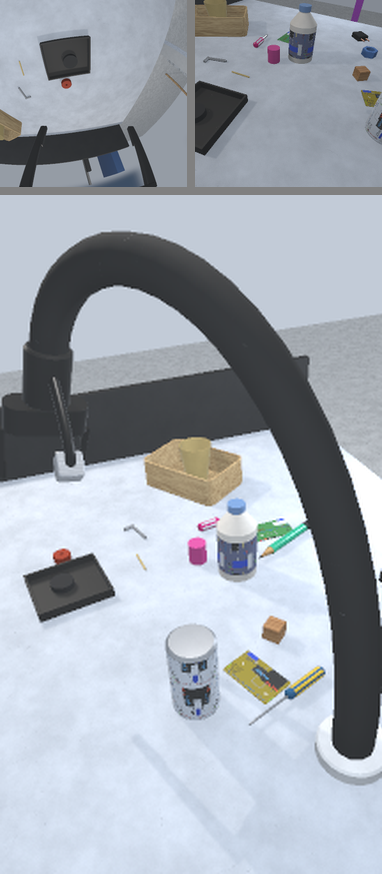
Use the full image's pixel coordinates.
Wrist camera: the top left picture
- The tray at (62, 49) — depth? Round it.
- Roughly 11 inches.
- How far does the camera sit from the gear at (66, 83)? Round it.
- Roughly 13 inches.
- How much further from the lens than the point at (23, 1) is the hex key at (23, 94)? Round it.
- Roughly 7 inches.
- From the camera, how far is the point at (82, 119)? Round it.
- Roughly 21 inches.
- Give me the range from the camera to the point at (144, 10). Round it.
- Roughly 10 inches.
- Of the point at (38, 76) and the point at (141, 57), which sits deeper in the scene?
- The point at (141, 57).
